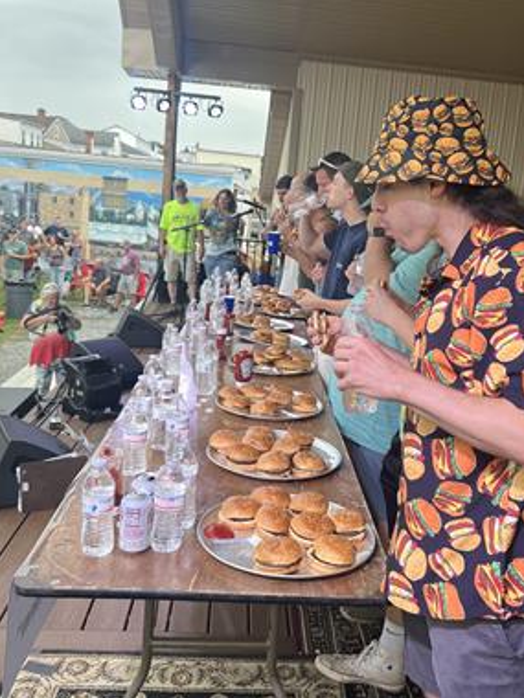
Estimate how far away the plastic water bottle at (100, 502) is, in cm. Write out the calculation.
Edge pixels: (98, 457), (97, 558)
Real size ≈ 20.8 cm
Apparent size = √((98 − 97)² + (558 − 457)²) = 101 px
Focal length ≈ 660 px
Distance from the camera = focal length × real size / apparent size = 660 × 20.8 / 101 = 135.9 cm
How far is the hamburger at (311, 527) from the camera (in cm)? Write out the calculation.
Edge pixels: (289, 527), (334, 527)
Real size ≈ 10.0 cm
Apparent size = 334 − 289 = 45 px
Distance from the camera = focal length × real size / apparent size = 660 × 10.0 / 45 = 146.7 cm
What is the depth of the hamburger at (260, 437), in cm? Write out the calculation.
Edge pixels: (242, 439), (274, 439)
Real size ≈ 9.6 cm
Apparent size = 274 − 242 = 32 px
Distance from the camera = focal length × real size / apparent size = 660 × 9.6 / 32 = 198.0 cm
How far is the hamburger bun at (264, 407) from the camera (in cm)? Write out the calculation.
Edge pixels: (250, 408), (276, 408)
Real size ≈ 9.1 cm
Apparent size = 276 − 250 = 26 px
Distance from the camera = focal length × real size / apparent size = 660 × 9.1 / 26 = 231.0 cm
